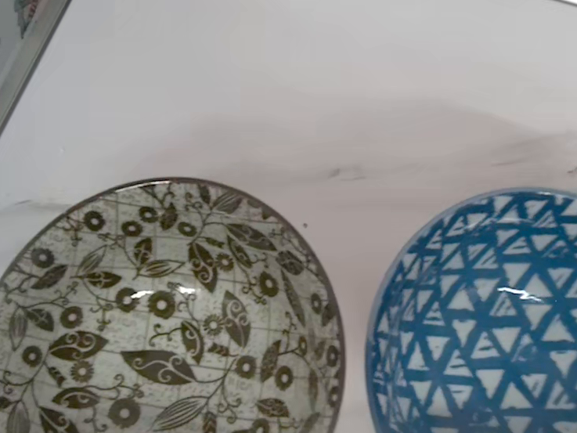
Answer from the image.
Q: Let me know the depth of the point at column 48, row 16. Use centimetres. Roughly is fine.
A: approx. 35 cm
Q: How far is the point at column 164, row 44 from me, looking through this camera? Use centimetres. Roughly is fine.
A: approx. 28 cm
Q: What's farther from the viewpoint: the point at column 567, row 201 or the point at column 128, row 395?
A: the point at column 128, row 395
